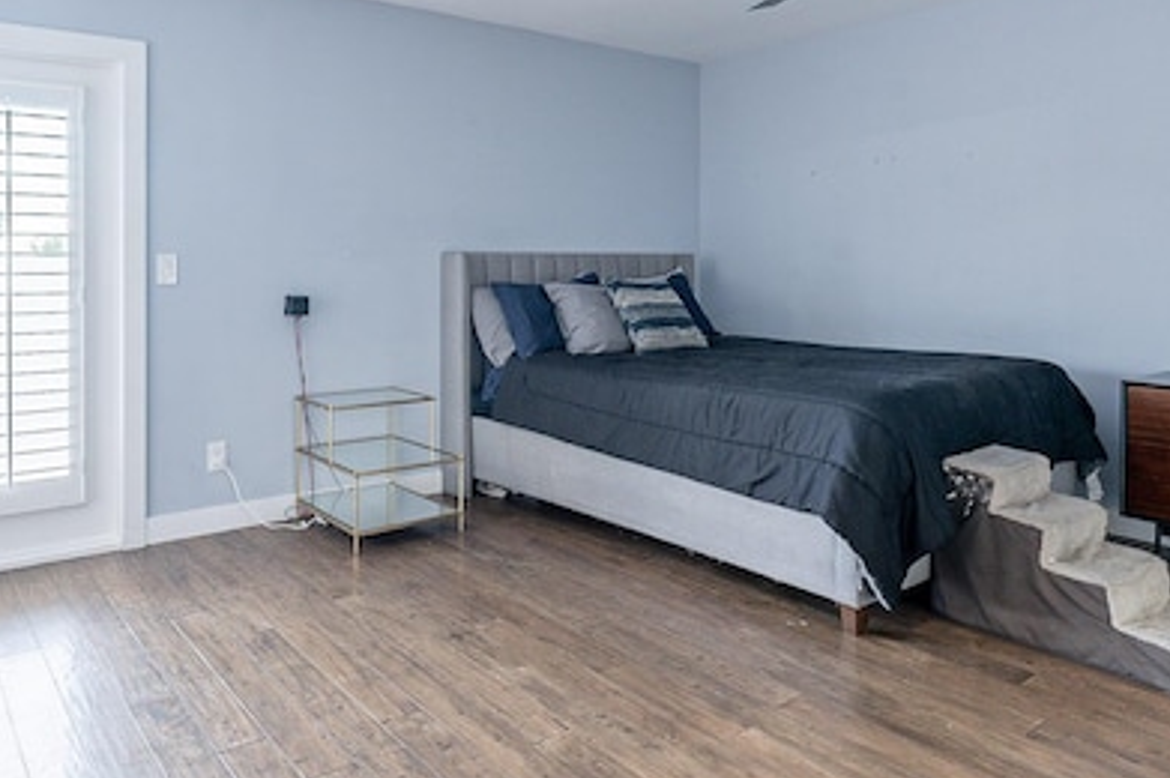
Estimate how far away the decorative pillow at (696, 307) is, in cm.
486.1
